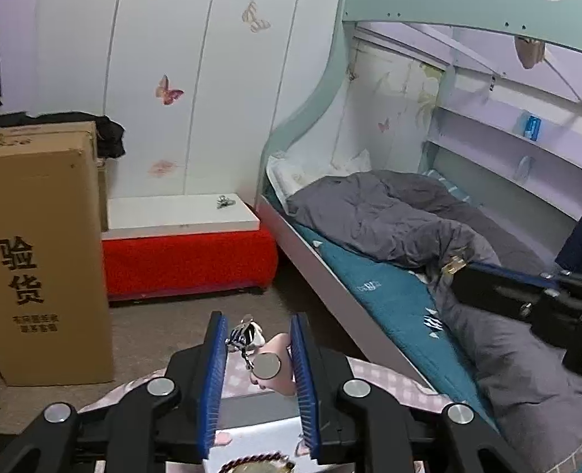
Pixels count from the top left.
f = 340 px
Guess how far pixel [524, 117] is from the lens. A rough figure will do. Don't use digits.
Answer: one hundred forty-five centimetres
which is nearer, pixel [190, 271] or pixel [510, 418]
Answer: pixel [510, 418]
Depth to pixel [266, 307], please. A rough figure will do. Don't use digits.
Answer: one hundred fifty-eight centimetres
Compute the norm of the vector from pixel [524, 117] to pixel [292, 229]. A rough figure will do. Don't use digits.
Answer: one hundred forty centimetres
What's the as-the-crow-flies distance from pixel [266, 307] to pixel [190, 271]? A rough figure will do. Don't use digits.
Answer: forty-one centimetres
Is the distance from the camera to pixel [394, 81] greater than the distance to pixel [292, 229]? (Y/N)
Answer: Y
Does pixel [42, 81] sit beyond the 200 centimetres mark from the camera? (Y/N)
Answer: N
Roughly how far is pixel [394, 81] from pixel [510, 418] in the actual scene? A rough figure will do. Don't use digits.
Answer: one hundred seventy-five centimetres
